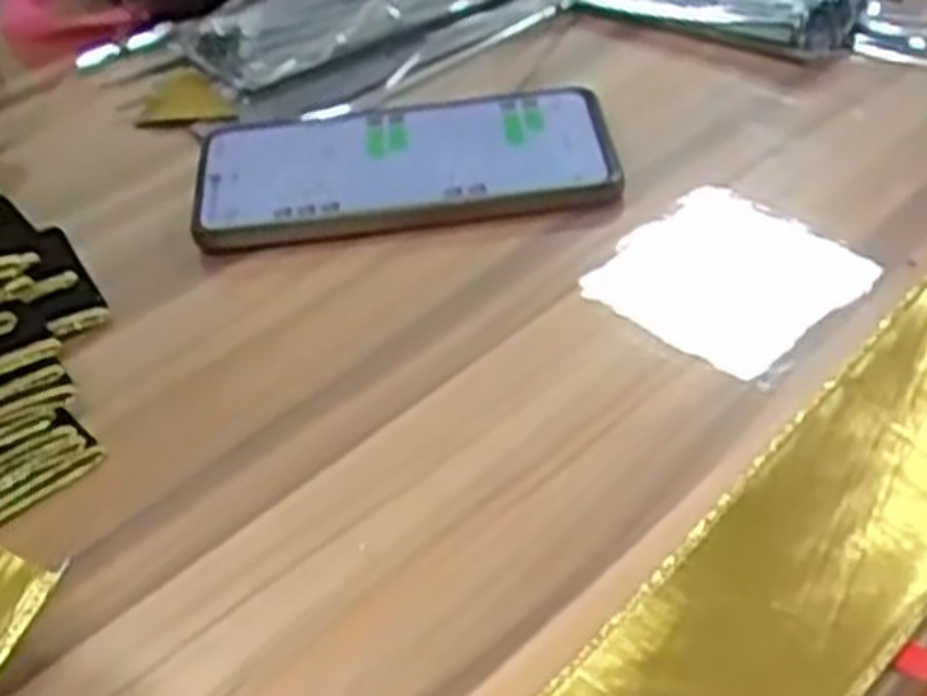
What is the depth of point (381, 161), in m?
0.50
